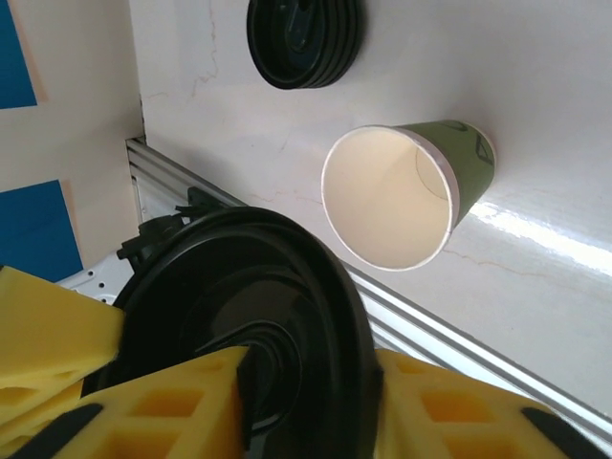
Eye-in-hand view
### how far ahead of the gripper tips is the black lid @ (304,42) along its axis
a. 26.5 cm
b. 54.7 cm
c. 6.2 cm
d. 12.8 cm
a. 26.5 cm

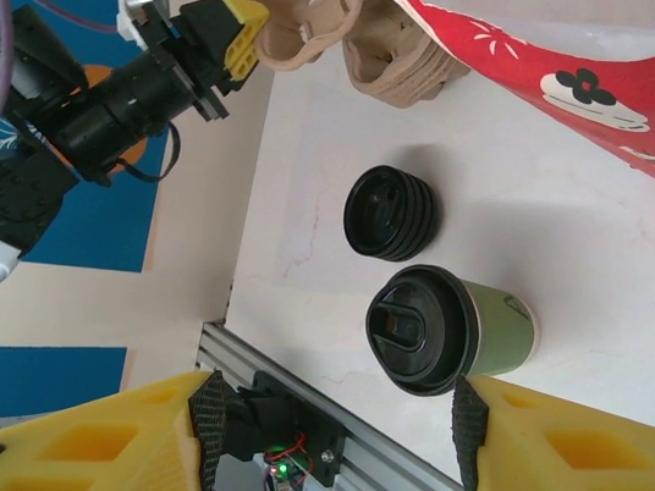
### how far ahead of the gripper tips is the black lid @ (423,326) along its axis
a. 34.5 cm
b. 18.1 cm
b. 18.1 cm

